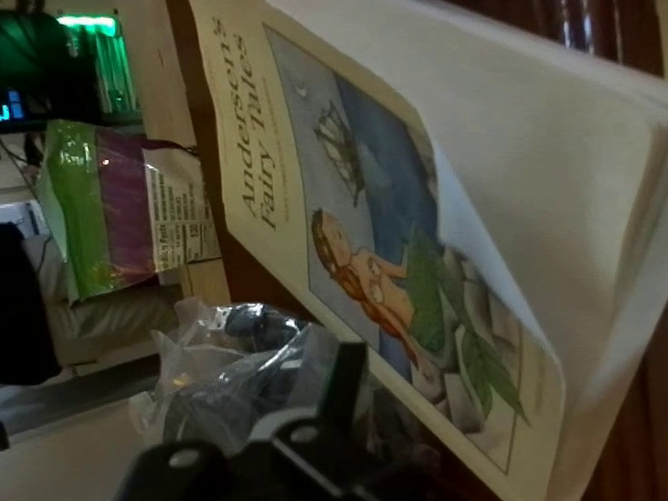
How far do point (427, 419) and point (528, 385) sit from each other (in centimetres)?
6.2

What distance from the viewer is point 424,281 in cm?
18.9

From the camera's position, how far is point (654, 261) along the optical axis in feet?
0.46

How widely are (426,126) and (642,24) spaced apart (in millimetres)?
82

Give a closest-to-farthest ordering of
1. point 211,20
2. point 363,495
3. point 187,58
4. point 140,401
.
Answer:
point 363,495 < point 211,20 < point 187,58 < point 140,401

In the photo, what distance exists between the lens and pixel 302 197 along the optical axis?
0.24 m

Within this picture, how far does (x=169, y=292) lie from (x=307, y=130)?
219.0cm

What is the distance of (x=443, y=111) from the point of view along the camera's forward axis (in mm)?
170

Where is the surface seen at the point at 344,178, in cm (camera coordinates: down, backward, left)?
(-2.2, -20.7, -0.3)

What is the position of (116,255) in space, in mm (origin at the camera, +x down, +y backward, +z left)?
(4, -507, 153)

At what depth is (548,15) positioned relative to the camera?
174mm

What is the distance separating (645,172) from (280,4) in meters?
0.14

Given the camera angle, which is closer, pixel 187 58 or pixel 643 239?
pixel 643 239

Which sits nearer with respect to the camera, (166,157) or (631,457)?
(631,457)

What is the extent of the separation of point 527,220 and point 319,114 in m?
0.08

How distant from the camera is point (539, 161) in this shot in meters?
0.15

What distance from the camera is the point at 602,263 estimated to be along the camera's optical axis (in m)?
0.14

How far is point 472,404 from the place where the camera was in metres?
0.19

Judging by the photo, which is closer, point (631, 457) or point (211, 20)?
point (631, 457)

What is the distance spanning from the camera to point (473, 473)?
0.20 m

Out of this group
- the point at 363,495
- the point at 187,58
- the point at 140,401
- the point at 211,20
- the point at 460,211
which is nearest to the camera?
the point at 363,495

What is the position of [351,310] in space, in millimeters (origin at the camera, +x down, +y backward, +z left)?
(21, -238, -6)
